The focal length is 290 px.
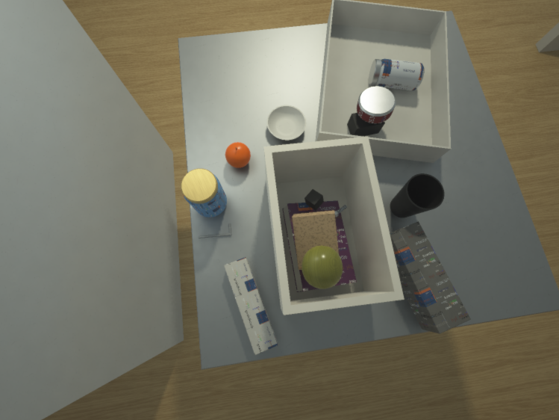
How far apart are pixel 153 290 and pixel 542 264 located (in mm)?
1084

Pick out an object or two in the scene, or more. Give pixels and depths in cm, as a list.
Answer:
- can [375, 105]: 66.9 cm
- jar [396, 74]: 72.6 cm
- box [426, 281]: 58.2 cm

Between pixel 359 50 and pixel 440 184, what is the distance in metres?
0.464

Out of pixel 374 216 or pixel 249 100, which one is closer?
pixel 374 216

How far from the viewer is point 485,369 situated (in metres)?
1.208

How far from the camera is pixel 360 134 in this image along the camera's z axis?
0.730 meters

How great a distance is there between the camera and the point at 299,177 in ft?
2.239

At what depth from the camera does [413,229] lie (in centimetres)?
61.0

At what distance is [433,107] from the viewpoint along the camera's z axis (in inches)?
29.74

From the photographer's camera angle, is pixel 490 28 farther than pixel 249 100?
Yes

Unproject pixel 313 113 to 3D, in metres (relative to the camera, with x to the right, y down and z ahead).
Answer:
(0.088, -0.253, 0.761)

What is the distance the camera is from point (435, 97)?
2.476 feet

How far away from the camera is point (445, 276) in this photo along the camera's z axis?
58.5 centimetres

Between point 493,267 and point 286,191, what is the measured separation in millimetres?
506

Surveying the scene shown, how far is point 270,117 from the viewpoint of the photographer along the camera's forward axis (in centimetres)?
73.6

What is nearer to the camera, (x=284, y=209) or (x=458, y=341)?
(x=284, y=209)

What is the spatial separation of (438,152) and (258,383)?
1.076 m

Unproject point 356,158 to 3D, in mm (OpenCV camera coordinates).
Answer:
(157, -106, 594)
